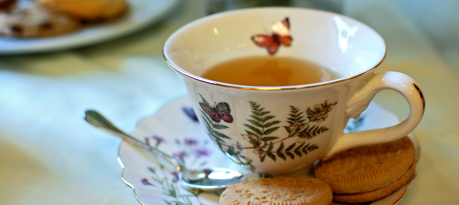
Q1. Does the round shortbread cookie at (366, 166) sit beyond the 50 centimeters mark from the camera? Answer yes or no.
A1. no

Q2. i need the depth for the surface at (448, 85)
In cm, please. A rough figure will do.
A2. approximately 29 centimeters

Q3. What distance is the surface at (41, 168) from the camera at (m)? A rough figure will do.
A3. approximately 0.23 meters

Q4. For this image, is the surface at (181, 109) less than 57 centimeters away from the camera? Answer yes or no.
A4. yes

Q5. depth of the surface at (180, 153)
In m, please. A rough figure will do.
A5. approximately 0.24 meters

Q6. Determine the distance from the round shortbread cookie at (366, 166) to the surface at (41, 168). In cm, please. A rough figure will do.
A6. approximately 16 centimeters

